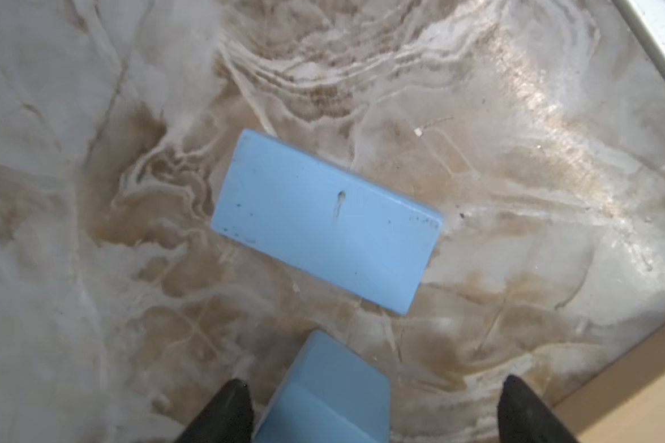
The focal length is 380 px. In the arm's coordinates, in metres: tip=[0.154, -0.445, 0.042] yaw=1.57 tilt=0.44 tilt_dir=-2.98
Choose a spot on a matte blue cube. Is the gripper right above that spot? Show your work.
Matte blue cube: pixel (321, 420)
Where the gripper would land: (383, 343)
Offset right in the image ≈ -0.013 m
Offset up in the image ≈ -0.005 m
Image right, in the arm's axes = (cos(yaw), sin(yaw)) = (cos(1.57), sin(1.57)) = (0.001, 1.000)
Image up, in the arm's axes = (-sin(yaw), cos(yaw)) = (-1.000, 0.001)
Move = offset right × image right + offset up × image up = -0.013 × (0.001, 1.000) + (-0.005) × (-1.000, 0.001) = (0.005, -0.013) m
New position = tip + move = (0.154, -0.445) + (0.005, -0.013) = (0.159, -0.458) m
Length of the move = √(0.005² + (-0.013)²) = 0.014 m
Lined up (within 0.02 m)? 0.014 < 0.02, so yes
